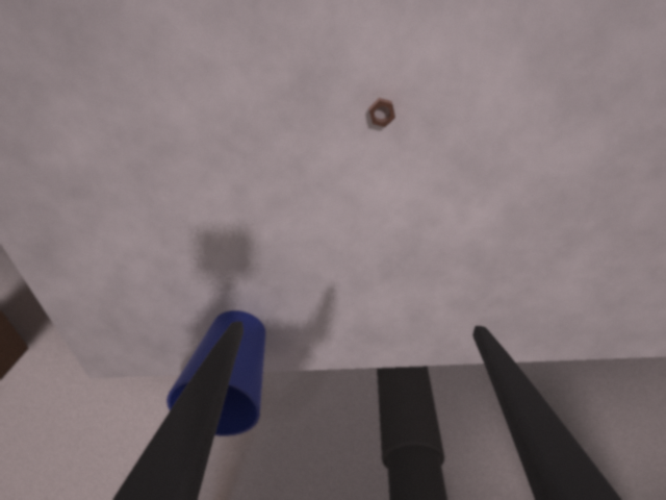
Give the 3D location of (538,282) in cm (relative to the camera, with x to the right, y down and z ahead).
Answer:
(21.4, 3.4, 42.6)

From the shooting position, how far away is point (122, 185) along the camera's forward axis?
38.5 centimetres

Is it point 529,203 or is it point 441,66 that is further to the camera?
point 529,203

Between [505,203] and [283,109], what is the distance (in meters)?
0.217

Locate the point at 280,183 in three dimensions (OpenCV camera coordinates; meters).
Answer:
(-0.048, -0.061, 0.377)

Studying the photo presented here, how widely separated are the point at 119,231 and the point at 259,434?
1838 mm

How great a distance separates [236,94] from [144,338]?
324 mm

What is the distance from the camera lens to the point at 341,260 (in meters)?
0.421

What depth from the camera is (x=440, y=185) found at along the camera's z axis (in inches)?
14.60

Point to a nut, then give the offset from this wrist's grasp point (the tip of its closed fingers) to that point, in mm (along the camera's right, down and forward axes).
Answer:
[385, 120], offset (33, -137, 173)

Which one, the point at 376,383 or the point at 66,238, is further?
the point at 376,383

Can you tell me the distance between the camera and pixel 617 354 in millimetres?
478

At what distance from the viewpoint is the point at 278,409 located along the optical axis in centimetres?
188.0

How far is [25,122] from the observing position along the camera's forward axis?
0.355 metres

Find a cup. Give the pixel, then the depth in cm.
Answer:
(242, 375), 38.9 cm

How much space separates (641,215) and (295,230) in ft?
1.065

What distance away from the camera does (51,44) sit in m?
0.320

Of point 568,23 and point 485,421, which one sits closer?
point 568,23

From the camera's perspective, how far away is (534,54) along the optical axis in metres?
0.309
